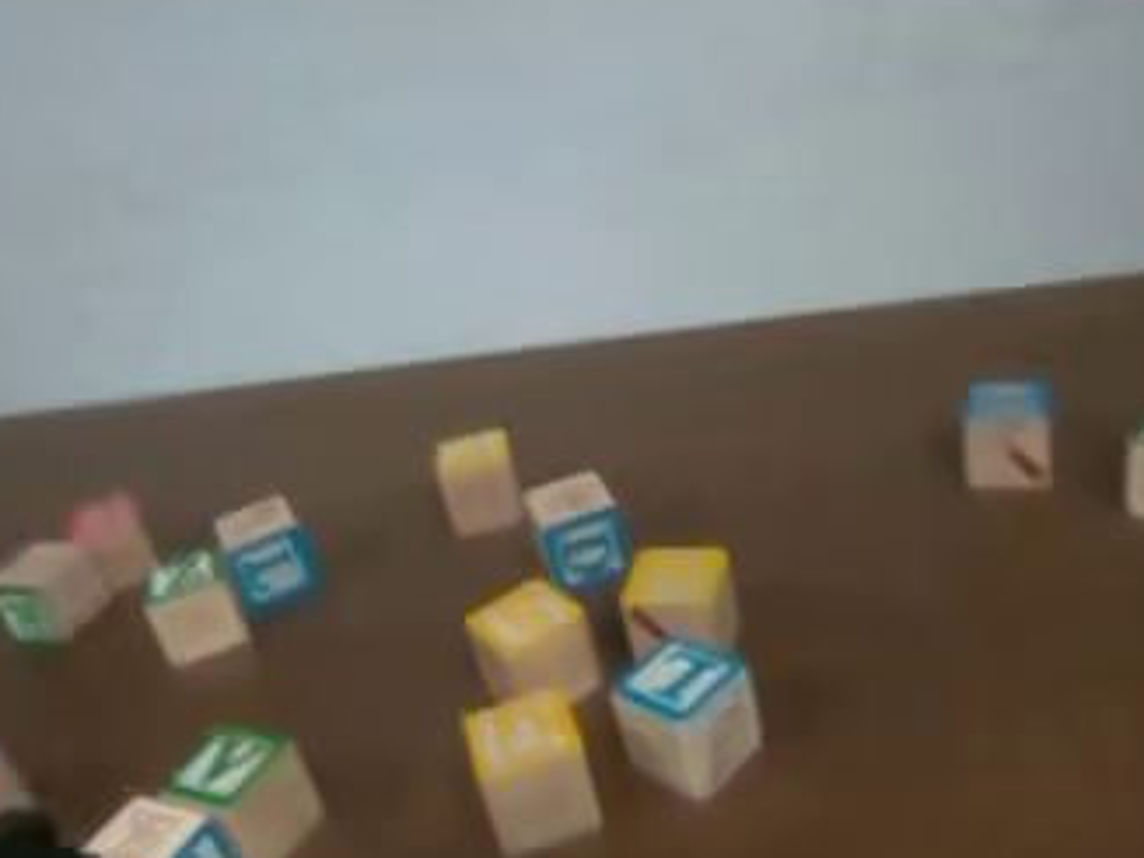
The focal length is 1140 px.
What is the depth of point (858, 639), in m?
0.383
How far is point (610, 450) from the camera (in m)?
0.533
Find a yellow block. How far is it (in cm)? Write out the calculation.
Position in the image: (519, 733)
Edges: (472, 751), (572, 719)
Size in pixels = √((572 - 472)² + (751 - 719)²) = 105 px
Real size ≈ 3.0 cm
Distance from the camera = focal length × real size / size in pixels = 1140 × 3.0 / 105 = 32.6 cm
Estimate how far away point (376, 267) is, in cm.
64.4
